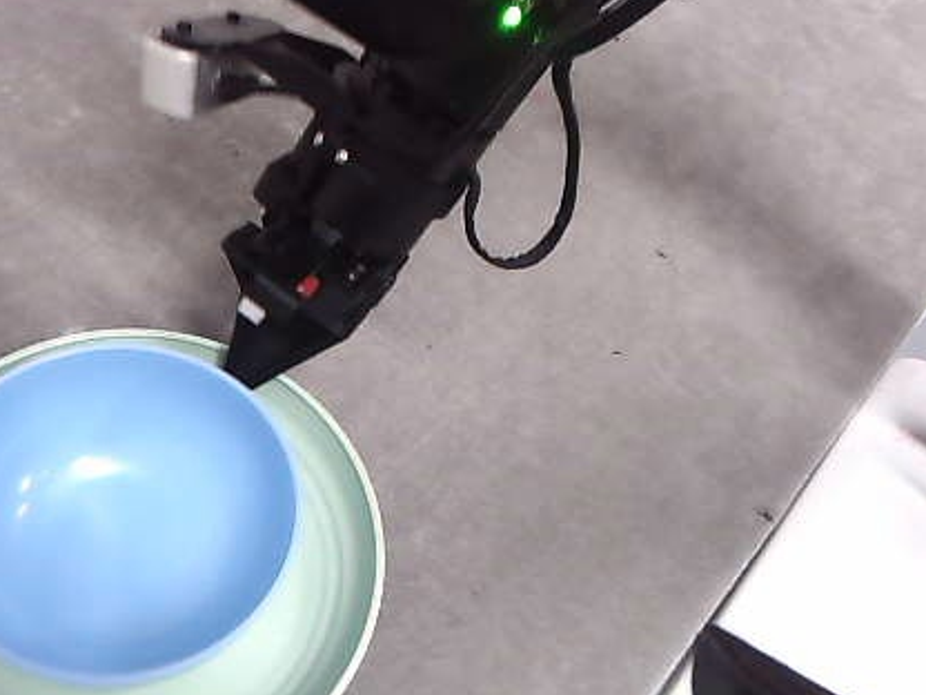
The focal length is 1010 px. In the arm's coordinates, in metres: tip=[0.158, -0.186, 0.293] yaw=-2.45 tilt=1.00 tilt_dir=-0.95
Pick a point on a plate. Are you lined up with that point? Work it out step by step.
Plate: at (330, 593)
Where the gripper would land if lowered straight down: below the picture
Gap right in the picture ≈ 0.027 m
Gap up in the picture ≈ 0.135 m
Picture right, in the arm's axes = (cos(yaw), sin(yaw)) = (cos(-2.45), sin(-2.45)) = (-0.770, -0.638)
Picture up, in the arm's axes = (-sin(yaw), cos(yaw)) = (0.638, -0.770)
Move = gap right × picture right + gap up × picture up = 0.027 × (-0.770, -0.638) + 0.135 × (0.638, -0.770) = (0.065, -0.121) m
Target = tip + move = (0.158, -0.186) + (0.065, -0.121) = (0.223, -0.307) m
Distance to move = √(0.065² + (-0.121)²) = 0.137 m
Lined up (within 0.02 m)? 0.137 ≥ 0.02, so no
